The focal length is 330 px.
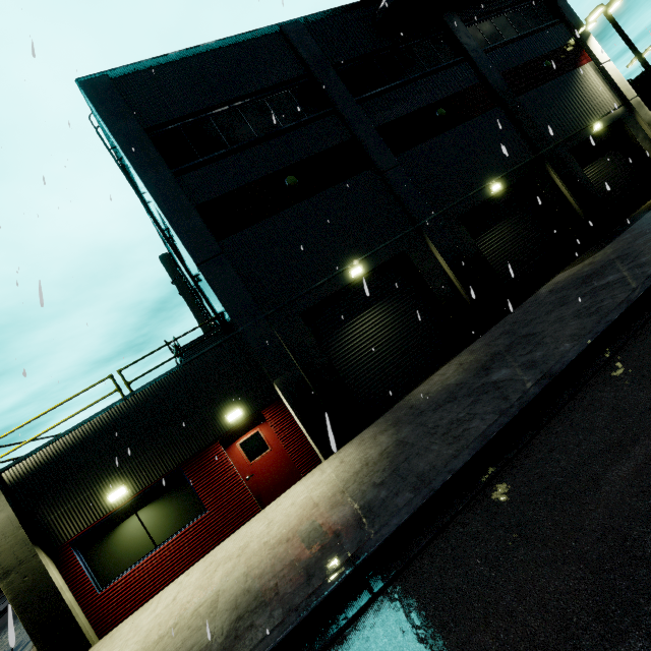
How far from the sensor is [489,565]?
153 inches

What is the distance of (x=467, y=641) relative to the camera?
10.8 ft

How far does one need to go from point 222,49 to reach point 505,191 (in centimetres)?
1338

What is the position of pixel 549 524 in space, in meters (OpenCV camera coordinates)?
(2.69, 2.38, 3.90)

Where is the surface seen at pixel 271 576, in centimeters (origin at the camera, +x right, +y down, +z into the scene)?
(-101, 464, 603)

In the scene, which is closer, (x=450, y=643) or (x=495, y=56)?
(x=450, y=643)

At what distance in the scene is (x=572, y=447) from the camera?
4.81 meters

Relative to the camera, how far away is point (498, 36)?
1683 cm

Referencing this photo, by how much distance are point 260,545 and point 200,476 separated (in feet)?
9.91

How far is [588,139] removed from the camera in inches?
678

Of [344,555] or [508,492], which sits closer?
[508,492]

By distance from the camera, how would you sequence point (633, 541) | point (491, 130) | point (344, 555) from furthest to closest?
point (491, 130) → point (344, 555) → point (633, 541)

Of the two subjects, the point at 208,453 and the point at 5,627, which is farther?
the point at 5,627

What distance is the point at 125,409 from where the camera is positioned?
9383 mm

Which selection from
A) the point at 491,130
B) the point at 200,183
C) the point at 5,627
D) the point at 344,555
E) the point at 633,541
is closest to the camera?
the point at 633,541

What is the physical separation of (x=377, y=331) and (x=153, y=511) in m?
8.92

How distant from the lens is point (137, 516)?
9.00m

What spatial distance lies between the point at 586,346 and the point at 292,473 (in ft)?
27.5

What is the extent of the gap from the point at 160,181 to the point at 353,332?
8277mm

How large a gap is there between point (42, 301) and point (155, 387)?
7.55 m

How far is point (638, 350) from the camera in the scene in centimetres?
600

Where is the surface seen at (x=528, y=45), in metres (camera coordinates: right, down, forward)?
(10.62, -14.66, 17.03)

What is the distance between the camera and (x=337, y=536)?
590 cm
